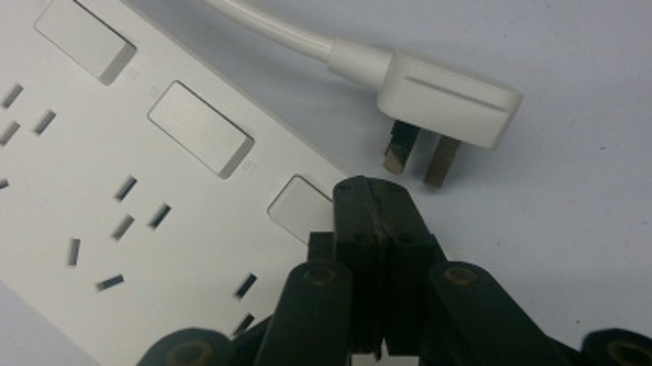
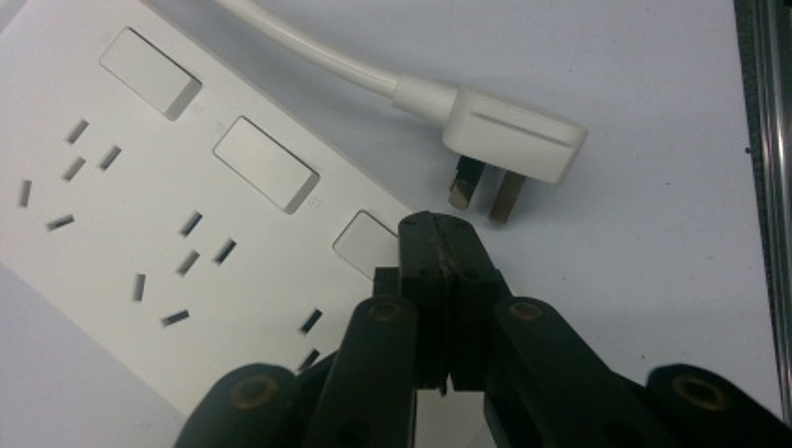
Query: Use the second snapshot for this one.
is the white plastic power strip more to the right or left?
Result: left
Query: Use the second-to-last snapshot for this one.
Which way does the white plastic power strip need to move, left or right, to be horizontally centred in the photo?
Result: right
